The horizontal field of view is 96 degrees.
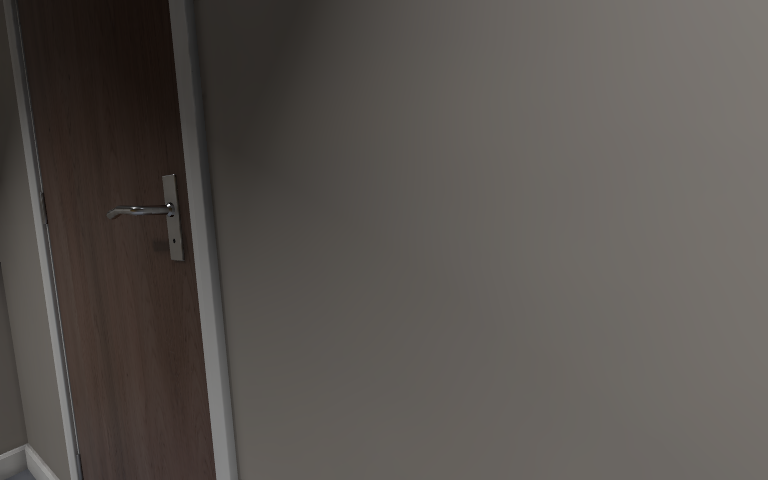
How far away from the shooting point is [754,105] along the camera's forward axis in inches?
8.43

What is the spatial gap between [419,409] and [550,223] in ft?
0.775

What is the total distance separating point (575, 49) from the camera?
26.1 cm

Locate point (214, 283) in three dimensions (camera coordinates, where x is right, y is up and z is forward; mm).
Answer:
(-267, -69, 545)

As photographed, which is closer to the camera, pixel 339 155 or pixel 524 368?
pixel 524 368

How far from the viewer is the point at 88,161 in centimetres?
79.3

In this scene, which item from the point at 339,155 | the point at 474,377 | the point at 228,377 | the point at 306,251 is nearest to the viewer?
the point at 474,377

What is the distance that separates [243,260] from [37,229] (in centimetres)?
94.6

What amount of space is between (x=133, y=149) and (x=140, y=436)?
0.645 meters

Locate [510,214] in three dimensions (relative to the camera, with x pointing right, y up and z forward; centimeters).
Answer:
(11.0, 2.2, 29.9)

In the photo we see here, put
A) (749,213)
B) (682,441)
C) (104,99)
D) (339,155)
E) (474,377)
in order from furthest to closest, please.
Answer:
(104,99)
(339,155)
(474,377)
(682,441)
(749,213)

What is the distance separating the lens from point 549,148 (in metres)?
0.278

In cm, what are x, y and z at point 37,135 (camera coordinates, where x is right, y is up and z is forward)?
(-97.2, 29.3, 96.9)

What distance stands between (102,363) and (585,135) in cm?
113.7

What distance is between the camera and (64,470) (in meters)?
1.177

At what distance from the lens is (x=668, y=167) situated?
0.239 m

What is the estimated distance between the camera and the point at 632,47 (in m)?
0.243

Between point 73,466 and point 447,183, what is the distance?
1.471 m

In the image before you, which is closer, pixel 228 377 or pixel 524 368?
pixel 524 368

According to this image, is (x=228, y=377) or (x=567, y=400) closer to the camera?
(x=567, y=400)

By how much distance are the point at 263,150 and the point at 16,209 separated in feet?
4.202

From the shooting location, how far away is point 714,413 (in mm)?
240

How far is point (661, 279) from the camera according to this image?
0.248 meters
